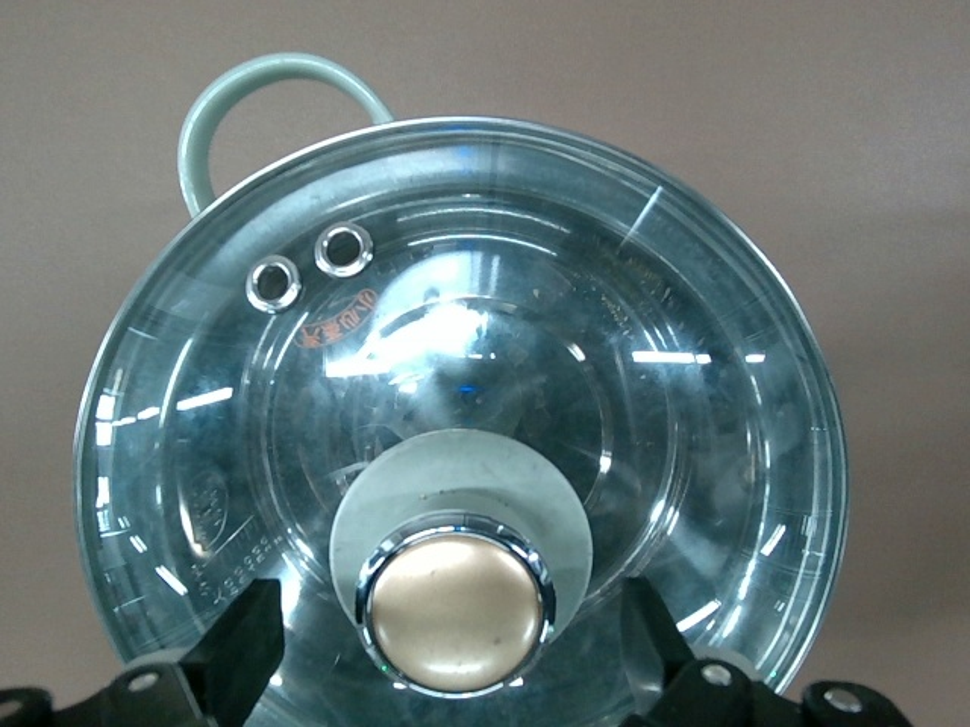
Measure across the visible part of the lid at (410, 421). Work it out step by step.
Physical span ~ 23.0 cm
Edges: (79, 421), (838, 421)
Span in the image = 838 - 79 = 759 px
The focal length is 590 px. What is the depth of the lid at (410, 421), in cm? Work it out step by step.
Depth = focal length * physical span / span in the image = 590 * 23.0 / 759 = 17.9 cm
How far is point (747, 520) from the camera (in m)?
0.19
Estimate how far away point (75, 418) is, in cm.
31.5
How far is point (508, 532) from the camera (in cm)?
13.3
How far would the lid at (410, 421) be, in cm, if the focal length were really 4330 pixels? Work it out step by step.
Depth = focal length * physical span / span in the image = 4330 * 23.0 / 759 = 131.2 cm
